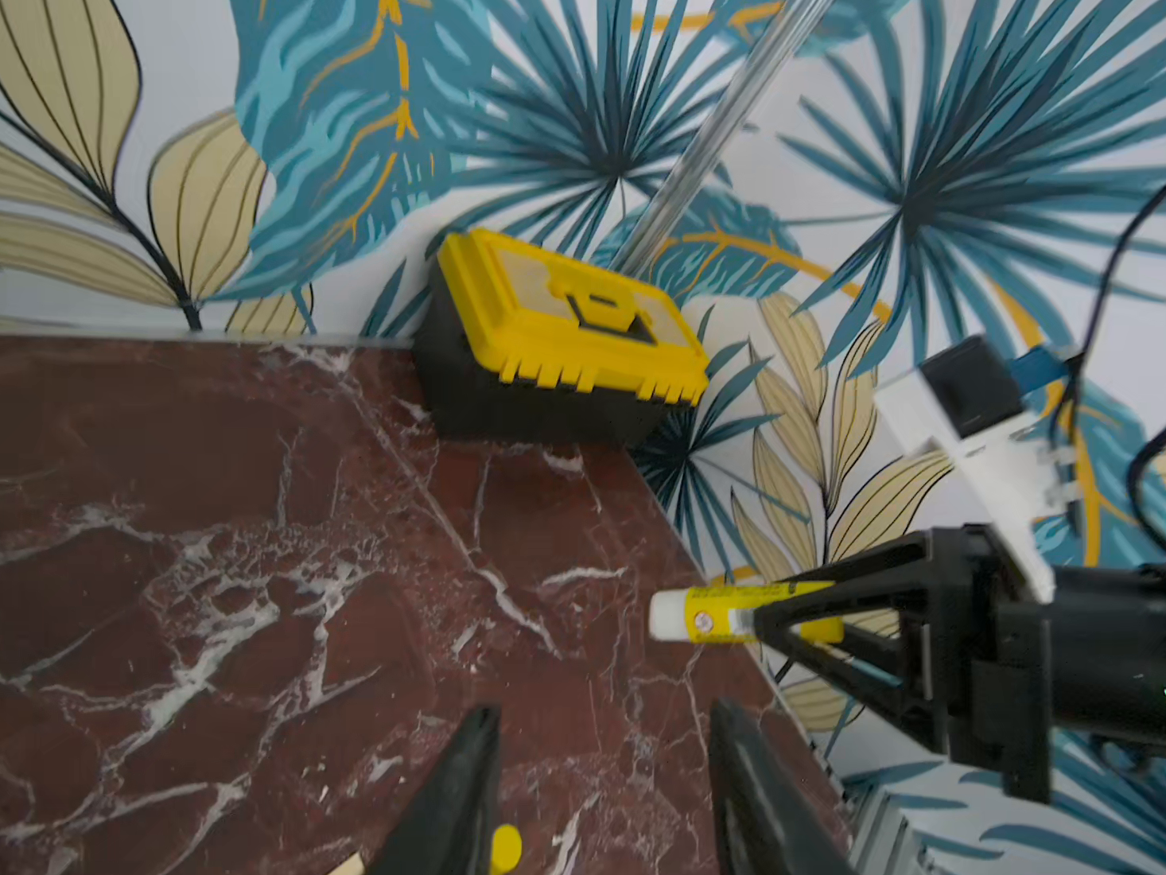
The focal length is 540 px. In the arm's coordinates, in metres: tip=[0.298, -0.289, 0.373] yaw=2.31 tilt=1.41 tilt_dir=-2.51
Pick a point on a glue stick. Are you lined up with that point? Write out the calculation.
Glue stick: at (715, 619)
Where the gripper would land if it went straight down: below the picture
Error right in the picture ≈ 0.126 m
Error up in the picture ≈ 0.108 m
Picture right, in the arm's axes = (cos(yaw), sin(yaw)) = (cos(2.31), sin(2.31)) = (-0.674, 0.739)
Picture up, in the arm's axes = (-sin(yaw), cos(yaw)) = (-0.739, -0.674)
Move = error right × picture right + error up × picture up = 0.126 × (-0.674, 0.739) + 0.108 × (-0.739, -0.674) = (-0.165, 0.020) m
Target = tip + move = (0.298, -0.289) + (-0.165, 0.020) = (0.133, -0.269) m
Distance to move = √((-0.165)² + 0.020²) = 0.166 m
Lined up (within 0.02 m)? 0.166 ≥ 0.02, so no
